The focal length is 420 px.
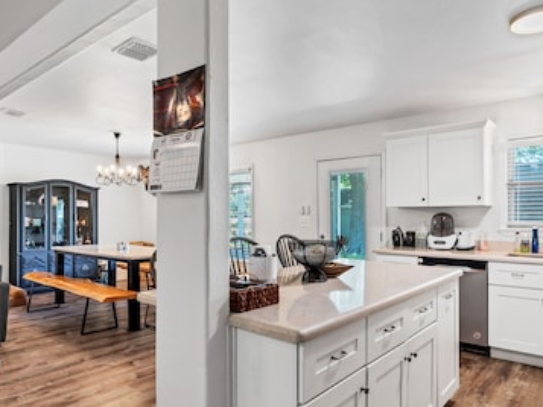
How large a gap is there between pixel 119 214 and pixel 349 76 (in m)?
5.74

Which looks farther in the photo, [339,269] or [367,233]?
[367,233]

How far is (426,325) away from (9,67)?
302cm

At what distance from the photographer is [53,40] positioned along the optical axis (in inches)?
91.9

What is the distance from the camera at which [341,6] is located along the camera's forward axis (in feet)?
7.77

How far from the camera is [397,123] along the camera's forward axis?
16.1 ft

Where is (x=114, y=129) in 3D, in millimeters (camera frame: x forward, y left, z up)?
(5457, 2037, 949)

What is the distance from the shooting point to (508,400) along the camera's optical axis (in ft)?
9.05

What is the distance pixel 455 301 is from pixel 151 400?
207 cm

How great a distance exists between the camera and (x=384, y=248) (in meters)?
4.58

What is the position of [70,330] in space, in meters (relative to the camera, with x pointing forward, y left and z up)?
(4.31, 2.12, -1.34)

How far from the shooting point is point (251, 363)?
1.47 meters

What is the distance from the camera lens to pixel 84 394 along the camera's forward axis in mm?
2789

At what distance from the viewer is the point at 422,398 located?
216cm

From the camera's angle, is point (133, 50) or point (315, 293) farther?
point (133, 50)

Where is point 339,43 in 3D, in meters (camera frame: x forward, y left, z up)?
(2.85, -0.45, 1.06)

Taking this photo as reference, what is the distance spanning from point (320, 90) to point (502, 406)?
9.27 feet

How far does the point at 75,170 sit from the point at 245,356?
683 cm

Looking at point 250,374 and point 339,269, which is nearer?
point 250,374

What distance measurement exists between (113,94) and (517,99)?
3.84 m

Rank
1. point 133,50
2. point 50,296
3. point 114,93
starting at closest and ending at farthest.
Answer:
point 133,50, point 114,93, point 50,296

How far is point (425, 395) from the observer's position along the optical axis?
2193 millimetres

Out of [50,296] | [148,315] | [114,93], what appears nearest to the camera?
[114,93]
